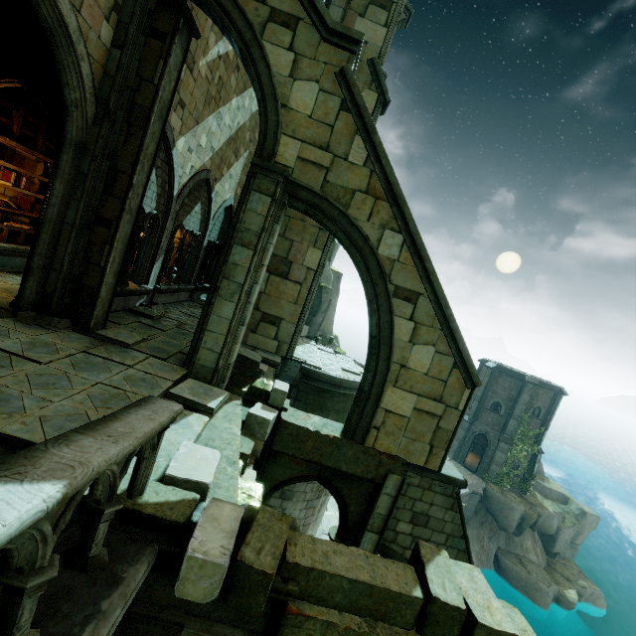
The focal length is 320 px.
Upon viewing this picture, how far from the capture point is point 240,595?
2826mm

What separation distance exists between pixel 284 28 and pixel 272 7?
0.43 m

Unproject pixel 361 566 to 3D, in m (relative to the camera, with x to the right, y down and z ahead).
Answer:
(0.45, 2.57, 3.28)

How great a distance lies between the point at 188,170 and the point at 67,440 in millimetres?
11259

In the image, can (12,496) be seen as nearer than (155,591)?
Yes

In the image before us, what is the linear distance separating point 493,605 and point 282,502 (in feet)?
32.9

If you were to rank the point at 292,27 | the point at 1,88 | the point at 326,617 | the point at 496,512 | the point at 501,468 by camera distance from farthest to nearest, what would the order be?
the point at 501,468 > the point at 496,512 > the point at 1,88 > the point at 292,27 > the point at 326,617

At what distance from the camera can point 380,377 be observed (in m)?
7.12

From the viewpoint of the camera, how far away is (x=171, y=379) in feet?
20.2

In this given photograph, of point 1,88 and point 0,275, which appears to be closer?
point 1,88

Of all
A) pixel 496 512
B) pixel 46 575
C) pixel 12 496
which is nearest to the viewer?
pixel 12 496

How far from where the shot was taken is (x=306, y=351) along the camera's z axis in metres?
13.9

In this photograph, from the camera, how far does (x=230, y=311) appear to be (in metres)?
6.67

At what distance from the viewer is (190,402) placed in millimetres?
5703

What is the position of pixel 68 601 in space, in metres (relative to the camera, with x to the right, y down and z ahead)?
(-1.67, 1.89, 2.12)

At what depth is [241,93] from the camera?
13.3m

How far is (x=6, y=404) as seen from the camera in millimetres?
3871

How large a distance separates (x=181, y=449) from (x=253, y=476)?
2.31 metres

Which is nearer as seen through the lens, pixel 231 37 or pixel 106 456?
pixel 106 456

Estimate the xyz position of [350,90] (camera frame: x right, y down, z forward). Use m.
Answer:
(0.64, -4.52, 6.33)

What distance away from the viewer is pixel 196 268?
15.0 meters

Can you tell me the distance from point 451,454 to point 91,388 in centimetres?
3179

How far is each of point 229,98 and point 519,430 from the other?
31.2m
